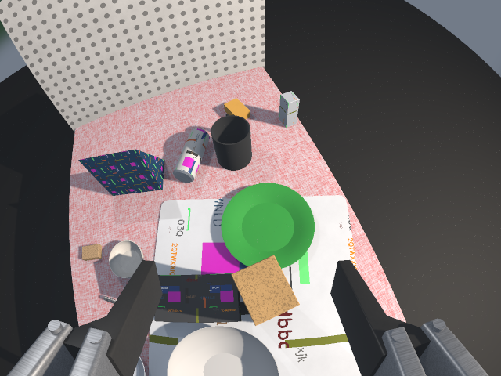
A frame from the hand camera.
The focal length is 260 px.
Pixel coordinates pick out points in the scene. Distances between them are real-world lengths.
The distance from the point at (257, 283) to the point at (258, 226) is 260 mm.
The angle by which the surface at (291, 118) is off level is 90°.
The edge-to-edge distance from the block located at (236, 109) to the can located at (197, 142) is 92 mm.
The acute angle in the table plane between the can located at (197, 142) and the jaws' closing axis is 77°.
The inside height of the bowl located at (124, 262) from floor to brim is 25 mm.
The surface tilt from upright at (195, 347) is 54°.
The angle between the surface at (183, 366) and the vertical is 53°.
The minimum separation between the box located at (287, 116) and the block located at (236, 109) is 80 mm.
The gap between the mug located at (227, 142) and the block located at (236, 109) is 38 mm.
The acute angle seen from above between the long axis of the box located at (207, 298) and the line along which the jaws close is 3°.
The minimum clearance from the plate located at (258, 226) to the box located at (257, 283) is 17 mm.
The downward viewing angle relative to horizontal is 61°.
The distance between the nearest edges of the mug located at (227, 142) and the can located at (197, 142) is 27 mm.
